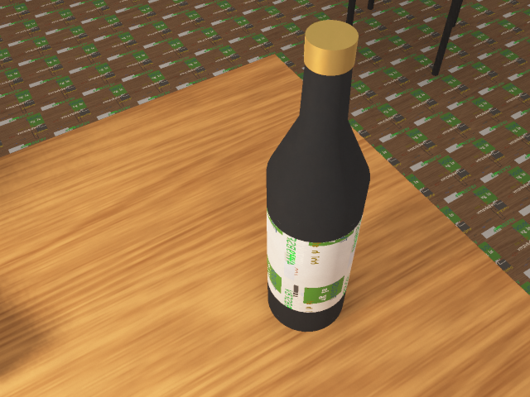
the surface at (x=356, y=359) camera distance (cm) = 48.7
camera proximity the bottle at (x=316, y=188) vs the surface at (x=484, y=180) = bottle at (x=316, y=188)
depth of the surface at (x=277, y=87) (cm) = 74.0
